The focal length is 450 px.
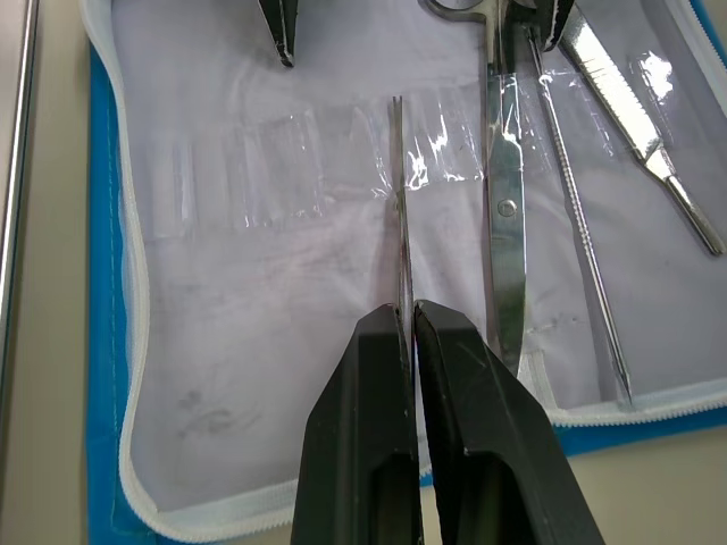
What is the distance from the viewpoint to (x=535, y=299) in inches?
4.43

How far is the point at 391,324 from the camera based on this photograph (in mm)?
85

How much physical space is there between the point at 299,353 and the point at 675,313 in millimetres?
93

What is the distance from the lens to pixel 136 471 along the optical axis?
0.10 m

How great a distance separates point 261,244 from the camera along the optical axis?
0.12m

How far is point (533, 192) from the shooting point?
121 mm

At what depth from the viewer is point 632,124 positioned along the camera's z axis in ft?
0.41

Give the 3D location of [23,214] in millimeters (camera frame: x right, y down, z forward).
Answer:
(-101, -17, 130)

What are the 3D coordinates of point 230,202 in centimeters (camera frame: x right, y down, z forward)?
(-3.7, -1.9, 12.1)

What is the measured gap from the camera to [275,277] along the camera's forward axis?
0.11 m

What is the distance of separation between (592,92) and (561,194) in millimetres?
36

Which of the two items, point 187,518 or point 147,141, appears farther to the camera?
point 147,141

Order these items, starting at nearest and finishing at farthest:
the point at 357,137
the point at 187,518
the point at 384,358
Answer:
1. the point at 384,358
2. the point at 187,518
3. the point at 357,137

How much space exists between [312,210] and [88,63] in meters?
0.10

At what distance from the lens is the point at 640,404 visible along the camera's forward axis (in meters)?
0.10

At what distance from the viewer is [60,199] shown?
13.2 cm

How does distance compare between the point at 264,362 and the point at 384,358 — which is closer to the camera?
the point at 384,358

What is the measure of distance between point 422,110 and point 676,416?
0.330 ft

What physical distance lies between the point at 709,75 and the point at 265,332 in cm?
14.4

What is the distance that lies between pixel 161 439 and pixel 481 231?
0.09 meters

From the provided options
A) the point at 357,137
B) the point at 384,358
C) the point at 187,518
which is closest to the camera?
the point at 384,358

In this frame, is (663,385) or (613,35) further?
(613,35)

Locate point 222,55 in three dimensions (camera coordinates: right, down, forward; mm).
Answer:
(-45, -69, 141)
